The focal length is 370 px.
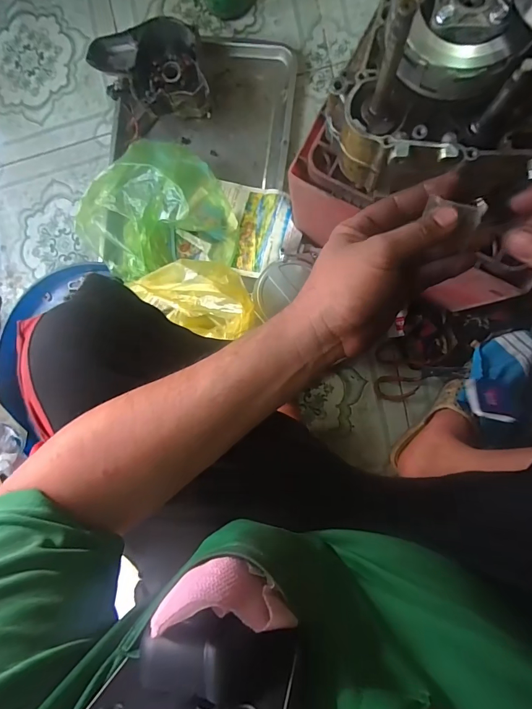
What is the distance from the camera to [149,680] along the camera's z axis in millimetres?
153

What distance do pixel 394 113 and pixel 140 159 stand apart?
48.1 centimetres

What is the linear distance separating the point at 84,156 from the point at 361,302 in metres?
0.770

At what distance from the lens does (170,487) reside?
11.00 inches

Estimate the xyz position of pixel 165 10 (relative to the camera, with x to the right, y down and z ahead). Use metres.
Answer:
(-0.201, -0.688, 0.737)

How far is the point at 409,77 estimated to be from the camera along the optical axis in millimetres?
311

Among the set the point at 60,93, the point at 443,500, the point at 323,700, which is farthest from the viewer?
the point at 60,93

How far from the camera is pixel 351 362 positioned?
0.695 meters

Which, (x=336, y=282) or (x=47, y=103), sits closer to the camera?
(x=336, y=282)

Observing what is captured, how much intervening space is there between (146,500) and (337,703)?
0.170 m

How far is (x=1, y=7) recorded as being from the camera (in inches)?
30.54

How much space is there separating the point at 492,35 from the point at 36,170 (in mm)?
836

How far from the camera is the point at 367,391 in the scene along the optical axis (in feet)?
2.279

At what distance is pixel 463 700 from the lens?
0.573ft

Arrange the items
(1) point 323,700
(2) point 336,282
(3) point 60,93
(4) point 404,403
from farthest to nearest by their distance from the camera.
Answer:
(3) point 60,93 → (4) point 404,403 → (2) point 336,282 → (1) point 323,700

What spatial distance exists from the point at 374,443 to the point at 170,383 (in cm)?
53.0

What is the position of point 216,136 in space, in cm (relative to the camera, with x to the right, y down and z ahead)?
(-9.9, -43.1, 72.9)

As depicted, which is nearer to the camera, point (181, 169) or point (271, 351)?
point (271, 351)

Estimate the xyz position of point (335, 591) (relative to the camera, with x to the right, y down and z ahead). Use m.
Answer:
(0.041, 0.138, 0.215)

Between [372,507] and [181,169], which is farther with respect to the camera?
[181,169]

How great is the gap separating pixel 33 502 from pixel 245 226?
0.593 meters

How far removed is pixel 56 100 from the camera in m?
0.771

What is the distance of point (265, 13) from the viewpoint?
71.7 centimetres
